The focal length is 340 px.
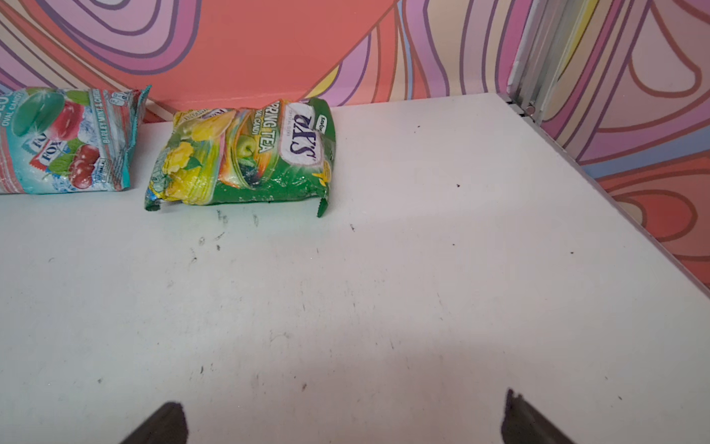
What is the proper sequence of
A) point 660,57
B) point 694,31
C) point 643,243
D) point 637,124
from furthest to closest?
point 637,124, point 660,57, point 694,31, point 643,243

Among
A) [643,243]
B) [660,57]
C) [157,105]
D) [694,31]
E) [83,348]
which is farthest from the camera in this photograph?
[157,105]

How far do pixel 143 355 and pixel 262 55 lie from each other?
30.9 centimetres

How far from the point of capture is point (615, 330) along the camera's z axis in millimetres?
200

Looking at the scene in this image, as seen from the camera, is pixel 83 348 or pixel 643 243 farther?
pixel 643 243

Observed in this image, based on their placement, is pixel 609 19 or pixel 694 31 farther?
pixel 609 19

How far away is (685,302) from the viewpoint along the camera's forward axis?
214mm

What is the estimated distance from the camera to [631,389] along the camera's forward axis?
0.177 metres

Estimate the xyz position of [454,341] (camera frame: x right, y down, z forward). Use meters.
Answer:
(0.055, 0.063, 0.192)

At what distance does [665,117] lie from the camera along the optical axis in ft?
0.977

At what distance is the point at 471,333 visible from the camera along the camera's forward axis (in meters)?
0.195

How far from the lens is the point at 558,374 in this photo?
0.181 metres

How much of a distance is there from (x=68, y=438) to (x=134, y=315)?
6.2cm

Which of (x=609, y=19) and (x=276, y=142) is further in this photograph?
(x=609, y=19)

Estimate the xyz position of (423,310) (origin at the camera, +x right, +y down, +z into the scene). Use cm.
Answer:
(4.0, 5.0, 20.5)

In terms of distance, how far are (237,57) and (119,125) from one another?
14.0 centimetres

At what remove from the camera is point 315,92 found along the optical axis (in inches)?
16.07

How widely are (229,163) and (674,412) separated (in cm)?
28.7

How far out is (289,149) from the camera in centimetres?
25.5

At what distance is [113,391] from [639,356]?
11.01 inches

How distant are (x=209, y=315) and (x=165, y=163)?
4.57 inches

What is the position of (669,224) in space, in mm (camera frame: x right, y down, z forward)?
(268, 2, 303)

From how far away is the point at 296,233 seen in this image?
0.810 feet
